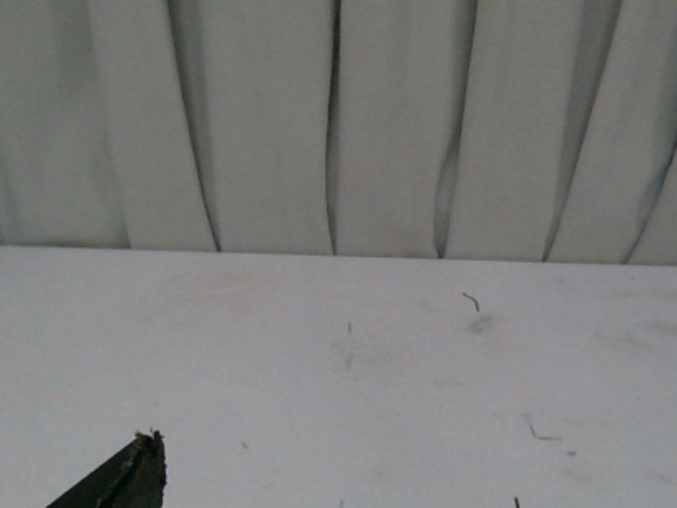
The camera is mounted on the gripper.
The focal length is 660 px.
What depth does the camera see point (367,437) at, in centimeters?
46.9 cm
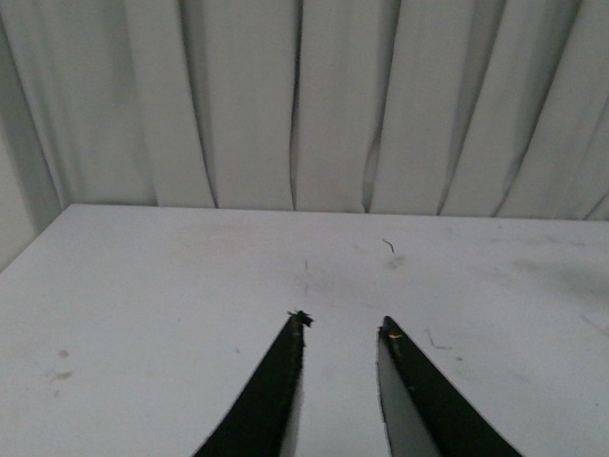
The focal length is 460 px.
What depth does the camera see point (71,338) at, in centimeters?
48.7 cm
